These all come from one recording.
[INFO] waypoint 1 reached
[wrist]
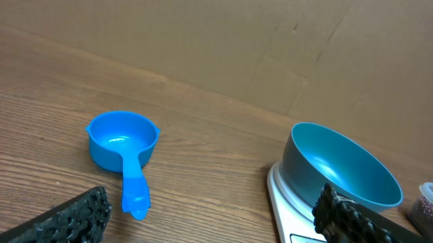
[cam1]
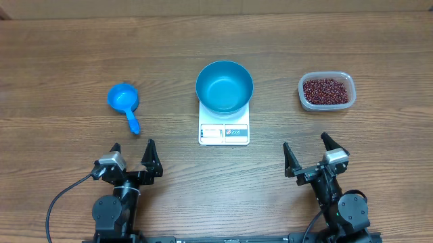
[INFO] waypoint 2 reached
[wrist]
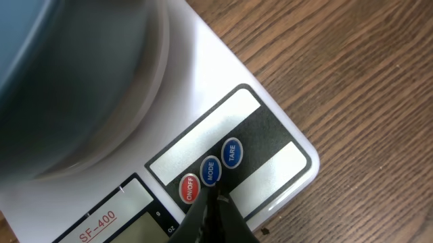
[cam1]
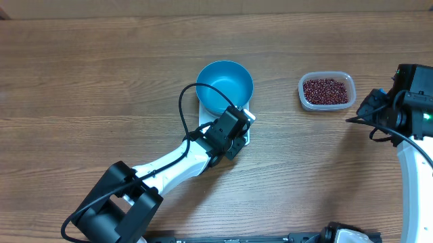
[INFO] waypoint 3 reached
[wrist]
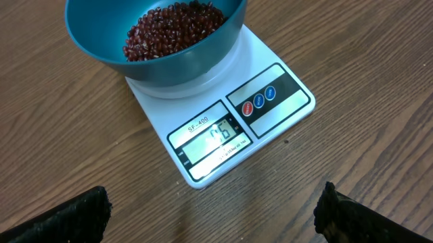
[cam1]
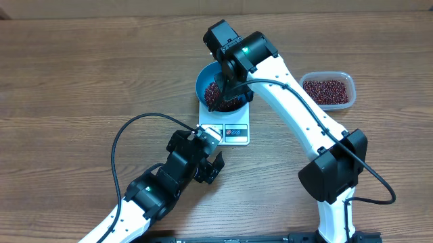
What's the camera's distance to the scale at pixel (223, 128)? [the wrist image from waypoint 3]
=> 8.6 inches
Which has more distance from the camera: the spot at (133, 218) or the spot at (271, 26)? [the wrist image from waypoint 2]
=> the spot at (271, 26)
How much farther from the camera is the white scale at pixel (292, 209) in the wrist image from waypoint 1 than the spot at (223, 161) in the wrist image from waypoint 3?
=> 4.1 inches
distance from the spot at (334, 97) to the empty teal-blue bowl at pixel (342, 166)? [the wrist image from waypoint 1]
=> 12.7 inches
